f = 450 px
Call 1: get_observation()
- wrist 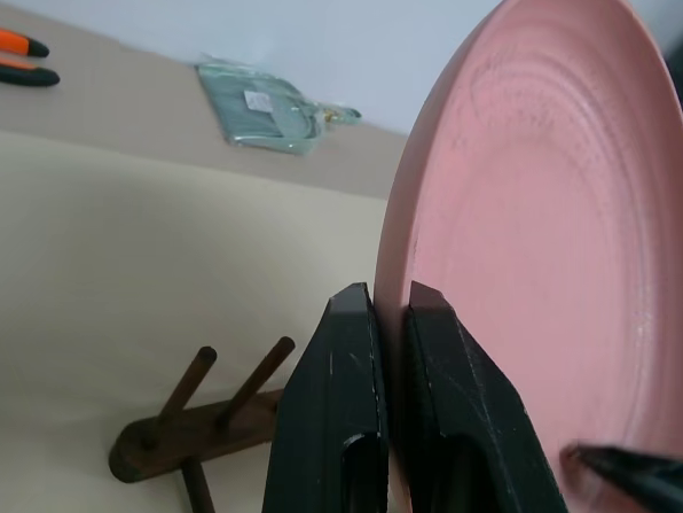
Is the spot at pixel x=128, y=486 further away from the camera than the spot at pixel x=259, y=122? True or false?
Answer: False
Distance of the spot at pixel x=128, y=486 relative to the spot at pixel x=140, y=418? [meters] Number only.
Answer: 0.034
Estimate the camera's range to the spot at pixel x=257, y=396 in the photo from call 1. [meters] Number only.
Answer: 0.262
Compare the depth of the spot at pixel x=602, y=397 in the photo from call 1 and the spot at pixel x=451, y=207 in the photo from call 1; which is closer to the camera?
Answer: spot at pixel x=451, y=207 in the photo from call 1
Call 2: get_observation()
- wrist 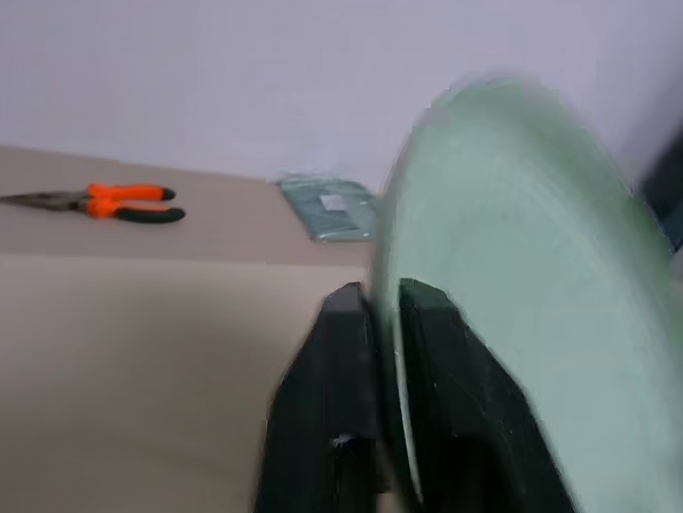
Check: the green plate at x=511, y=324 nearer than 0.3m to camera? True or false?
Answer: True
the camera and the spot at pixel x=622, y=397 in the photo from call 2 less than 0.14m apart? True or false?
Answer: False
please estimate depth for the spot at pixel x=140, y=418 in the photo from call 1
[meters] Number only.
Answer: 0.240
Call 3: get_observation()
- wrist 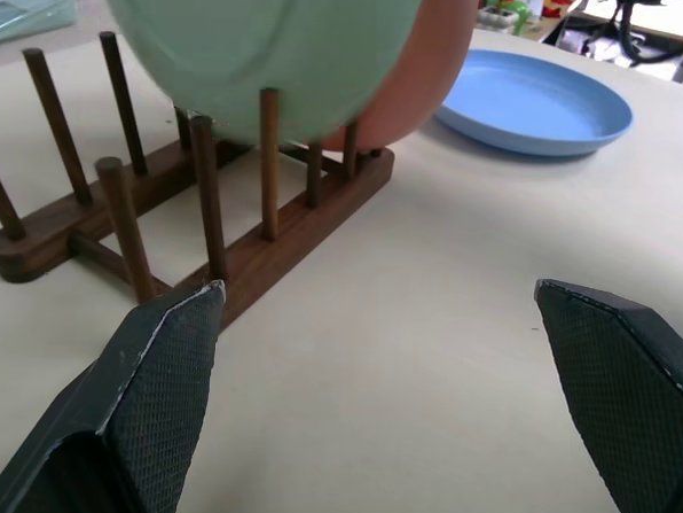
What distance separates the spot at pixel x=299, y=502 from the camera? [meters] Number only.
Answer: 0.155
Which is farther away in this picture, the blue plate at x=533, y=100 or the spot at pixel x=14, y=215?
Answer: blue plate at x=533, y=100
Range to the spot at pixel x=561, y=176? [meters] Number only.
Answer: 0.353
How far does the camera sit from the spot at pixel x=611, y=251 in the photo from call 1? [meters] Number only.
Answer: 0.204
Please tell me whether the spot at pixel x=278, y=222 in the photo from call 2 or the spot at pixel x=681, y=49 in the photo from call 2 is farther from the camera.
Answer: spot at pixel x=681, y=49 in the photo from call 2
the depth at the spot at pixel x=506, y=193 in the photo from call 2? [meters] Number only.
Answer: 0.161
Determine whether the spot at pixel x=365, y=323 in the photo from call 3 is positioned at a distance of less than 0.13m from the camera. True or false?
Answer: False
